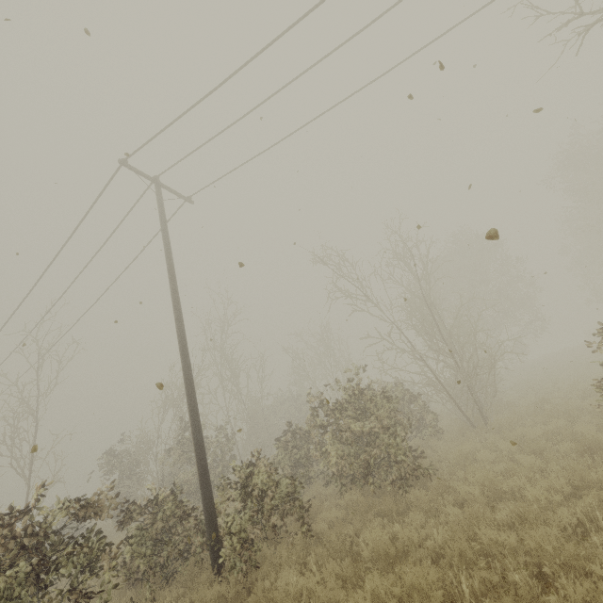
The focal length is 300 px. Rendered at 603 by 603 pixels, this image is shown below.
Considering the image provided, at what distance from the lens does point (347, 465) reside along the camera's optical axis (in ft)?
28.5

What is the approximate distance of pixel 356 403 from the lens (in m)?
9.84

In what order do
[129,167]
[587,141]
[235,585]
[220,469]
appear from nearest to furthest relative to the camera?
[235,585] < [129,167] < [220,469] < [587,141]

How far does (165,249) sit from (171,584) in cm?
930

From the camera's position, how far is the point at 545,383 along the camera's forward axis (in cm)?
1748

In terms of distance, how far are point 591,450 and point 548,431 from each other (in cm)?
193

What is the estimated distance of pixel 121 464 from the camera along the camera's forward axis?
1803 centimetres

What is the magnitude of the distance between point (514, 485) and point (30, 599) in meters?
9.09

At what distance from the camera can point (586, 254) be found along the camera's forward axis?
32594mm

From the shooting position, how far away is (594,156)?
2180cm

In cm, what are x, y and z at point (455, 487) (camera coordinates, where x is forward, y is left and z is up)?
(761, -389, -469)

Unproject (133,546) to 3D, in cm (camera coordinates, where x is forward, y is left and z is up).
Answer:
(687, 383, -559)

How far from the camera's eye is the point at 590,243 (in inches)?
1171

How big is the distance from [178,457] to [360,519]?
11.1 metres

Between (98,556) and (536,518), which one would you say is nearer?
(536,518)

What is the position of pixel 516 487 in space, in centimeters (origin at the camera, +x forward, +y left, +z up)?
(630, -450, -389)

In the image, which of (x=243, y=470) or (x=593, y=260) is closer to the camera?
(x=243, y=470)

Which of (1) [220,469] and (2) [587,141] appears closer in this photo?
(1) [220,469]

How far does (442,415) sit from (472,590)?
14.2m

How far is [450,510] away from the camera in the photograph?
6602mm

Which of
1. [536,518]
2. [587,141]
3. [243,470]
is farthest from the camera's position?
[587,141]

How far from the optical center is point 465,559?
16.5 feet

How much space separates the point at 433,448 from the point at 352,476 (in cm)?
412
